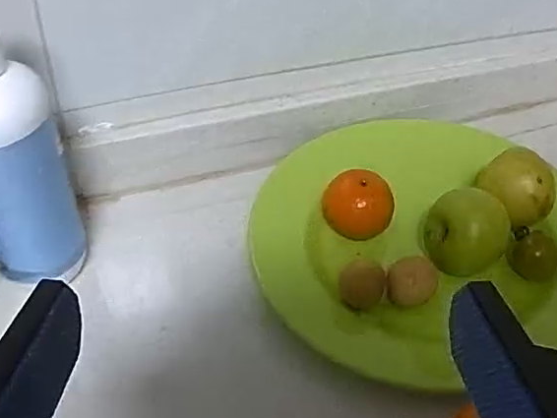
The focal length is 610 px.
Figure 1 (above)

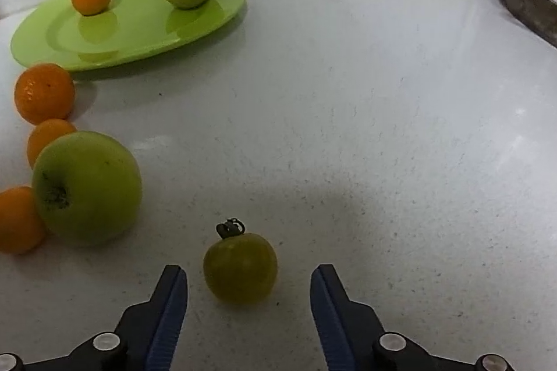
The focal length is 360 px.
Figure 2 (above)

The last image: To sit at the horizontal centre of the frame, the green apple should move right.
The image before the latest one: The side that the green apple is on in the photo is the right.
